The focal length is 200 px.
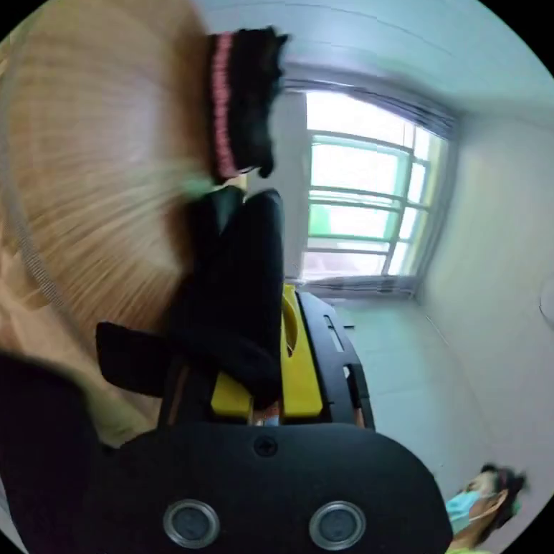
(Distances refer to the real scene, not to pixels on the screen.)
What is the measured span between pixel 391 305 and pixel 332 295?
164.4 cm

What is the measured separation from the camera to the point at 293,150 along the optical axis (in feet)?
10.649

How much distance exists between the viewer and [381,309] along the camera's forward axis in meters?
4.665

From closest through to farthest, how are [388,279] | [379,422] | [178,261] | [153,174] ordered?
[153,174] → [178,261] → [379,422] → [388,279]

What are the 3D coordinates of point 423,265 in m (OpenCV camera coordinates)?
(3.867, -0.355, 4.566)

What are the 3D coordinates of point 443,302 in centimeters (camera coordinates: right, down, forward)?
(393.9, 51.8, 382.3)

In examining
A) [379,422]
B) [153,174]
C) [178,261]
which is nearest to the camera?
[153,174]

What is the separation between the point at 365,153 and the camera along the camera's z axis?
3349 mm

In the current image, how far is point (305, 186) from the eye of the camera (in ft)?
11.923

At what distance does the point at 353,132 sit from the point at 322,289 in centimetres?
350.8

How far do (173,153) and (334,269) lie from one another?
4569 millimetres

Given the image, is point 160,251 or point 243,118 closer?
point 160,251

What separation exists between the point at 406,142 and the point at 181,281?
4816mm

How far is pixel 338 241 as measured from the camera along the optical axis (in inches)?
172.15

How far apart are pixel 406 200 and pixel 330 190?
1.857m

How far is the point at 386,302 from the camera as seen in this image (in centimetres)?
487.0

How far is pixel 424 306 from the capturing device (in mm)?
4527

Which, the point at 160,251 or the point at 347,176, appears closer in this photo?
the point at 160,251

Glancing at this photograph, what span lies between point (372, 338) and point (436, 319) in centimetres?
191.9

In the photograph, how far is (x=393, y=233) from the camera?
4.298 m

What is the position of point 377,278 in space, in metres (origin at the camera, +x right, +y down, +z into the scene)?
(2.541, 0.009, 4.781)

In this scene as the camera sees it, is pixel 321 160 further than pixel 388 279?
No

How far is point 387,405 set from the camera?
264.8 centimetres
